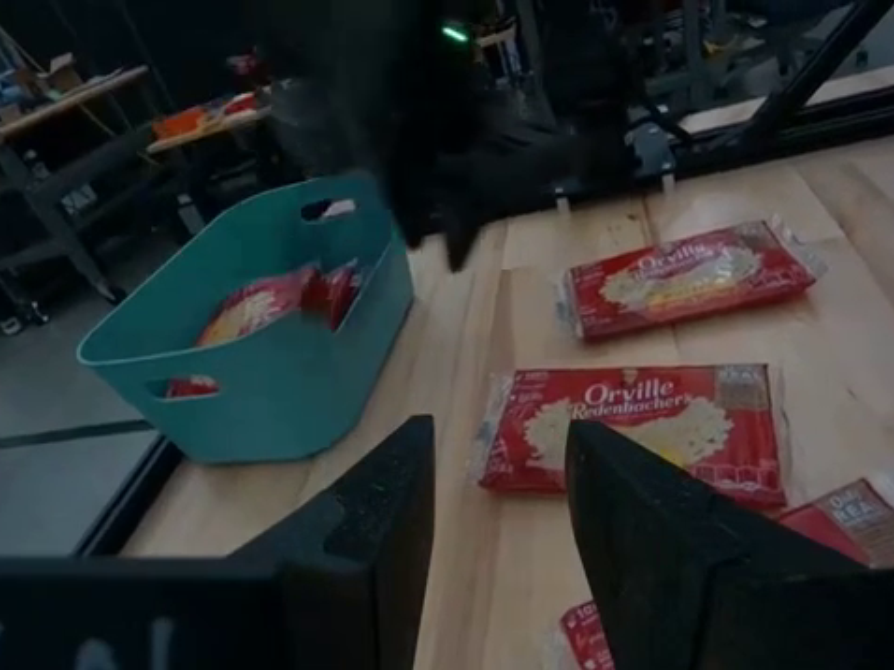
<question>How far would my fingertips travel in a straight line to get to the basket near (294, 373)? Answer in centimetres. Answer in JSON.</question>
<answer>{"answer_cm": 30.4}</answer>
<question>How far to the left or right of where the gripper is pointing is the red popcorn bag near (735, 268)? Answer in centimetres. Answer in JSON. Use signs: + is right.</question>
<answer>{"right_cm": 19.4}</answer>
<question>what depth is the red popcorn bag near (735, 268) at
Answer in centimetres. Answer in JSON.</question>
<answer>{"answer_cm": 44.1}</answer>
